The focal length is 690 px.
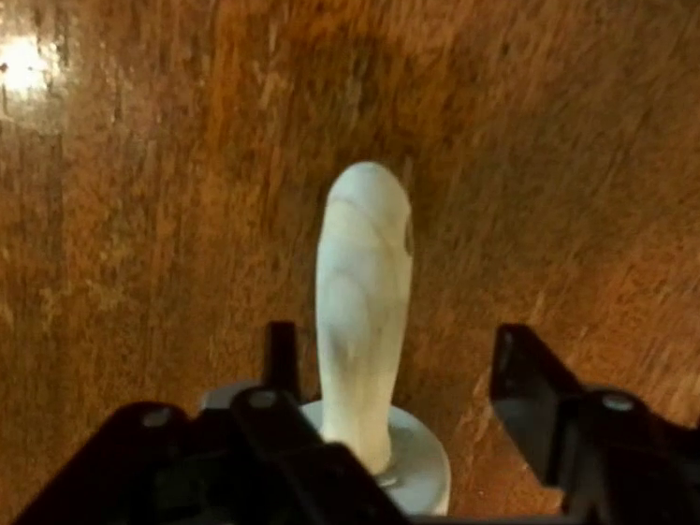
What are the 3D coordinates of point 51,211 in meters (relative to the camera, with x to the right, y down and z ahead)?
(-0.082, -0.014, 0.182)

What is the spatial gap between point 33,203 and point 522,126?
133mm

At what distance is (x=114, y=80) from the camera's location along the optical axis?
0.549ft

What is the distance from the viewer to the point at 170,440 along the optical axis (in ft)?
0.351

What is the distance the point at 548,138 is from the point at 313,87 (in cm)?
6.5

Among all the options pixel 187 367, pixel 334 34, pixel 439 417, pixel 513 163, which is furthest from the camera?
pixel 439 417

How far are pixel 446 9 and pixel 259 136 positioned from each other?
5.5 centimetres

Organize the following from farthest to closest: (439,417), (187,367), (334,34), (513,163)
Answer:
(439,417) > (187,367) > (513,163) > (334,34)

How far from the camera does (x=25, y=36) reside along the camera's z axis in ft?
0.522

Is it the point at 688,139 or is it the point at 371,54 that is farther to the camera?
the point at 688,139

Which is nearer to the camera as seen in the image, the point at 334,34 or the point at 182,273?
the point at 334,34

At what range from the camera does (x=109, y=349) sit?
20.7cm

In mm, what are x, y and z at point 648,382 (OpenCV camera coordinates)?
(98, 40, 241)

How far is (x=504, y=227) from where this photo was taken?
20.4 cm

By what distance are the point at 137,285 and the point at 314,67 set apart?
3.18 inches

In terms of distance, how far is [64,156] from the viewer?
0.175m

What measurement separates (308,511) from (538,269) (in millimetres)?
142

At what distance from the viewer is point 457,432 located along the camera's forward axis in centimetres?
24.2

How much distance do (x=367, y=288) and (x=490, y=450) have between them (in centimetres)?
11.0

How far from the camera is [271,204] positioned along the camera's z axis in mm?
190

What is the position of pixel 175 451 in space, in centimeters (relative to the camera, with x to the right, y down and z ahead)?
(-2.8, 3.0, 10.7)

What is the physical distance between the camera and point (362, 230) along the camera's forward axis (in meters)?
0.170

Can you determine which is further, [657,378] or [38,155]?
[657,378]
